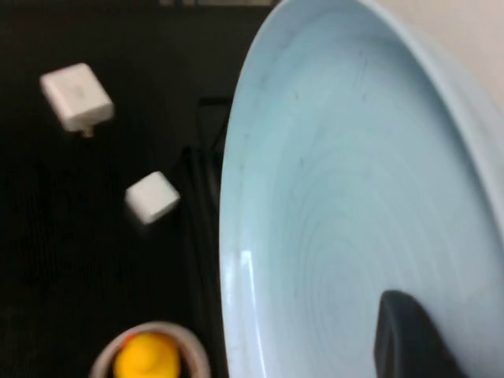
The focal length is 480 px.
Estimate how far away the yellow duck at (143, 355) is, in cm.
39.5
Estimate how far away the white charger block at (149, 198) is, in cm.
47.0
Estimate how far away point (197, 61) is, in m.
0.57
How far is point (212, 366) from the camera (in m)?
0.42
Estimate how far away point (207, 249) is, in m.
0.46
